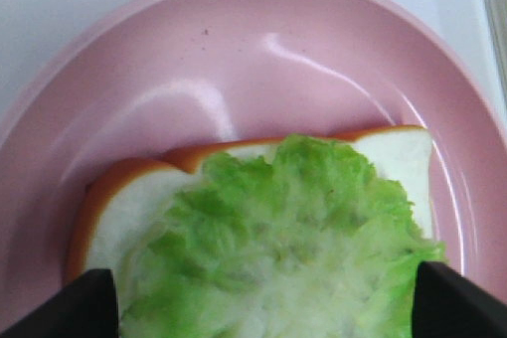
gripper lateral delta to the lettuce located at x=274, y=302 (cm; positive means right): 0.4
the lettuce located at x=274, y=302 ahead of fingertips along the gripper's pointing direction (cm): 2.8
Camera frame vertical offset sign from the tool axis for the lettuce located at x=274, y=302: down
